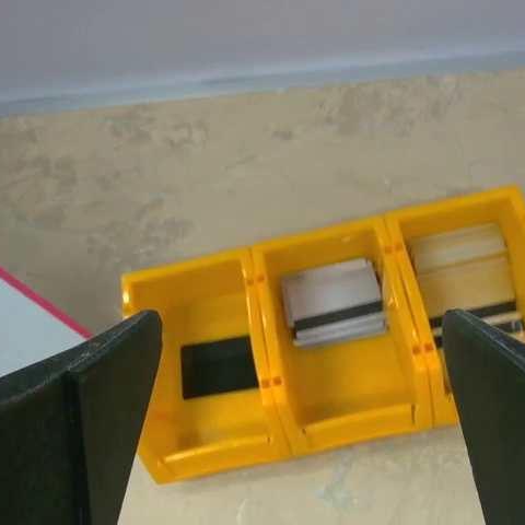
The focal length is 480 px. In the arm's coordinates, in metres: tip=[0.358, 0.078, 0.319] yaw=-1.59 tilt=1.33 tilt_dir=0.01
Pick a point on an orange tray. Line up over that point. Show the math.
Orange tray: pixel (217, 443)
Where the gripper would land: (348, 421)
Offset right in the picture ≈ -0.112 m
Offset up in the picture ≈ -0.015 m
Picture right, in the arm's axes = (cos(yaw), sin(yaw)) = (cos(-1.59), sin(-1.59)) = (-0.019, -1.000)
Picture up, in the arm's axes = (-sin(yaw), cos(yaw)) = (1.000, -0.019)
Move = offset right * picture right + offset up * picture up = -0.112 * (-0.019, -1.000) + (-0.015) * (1.000, -0.019) = (-0.013, 0.112) m
New position = tip + move = (0.358, 0.078) + (-0.013, 0.112) = (0.345, 0.190) m
Length of the move = sqrt((-0.013)^2 + 0.112^2) = 0.113 m
Already lined up (within 0.02 m)? 0.113 >= 0.02, so no
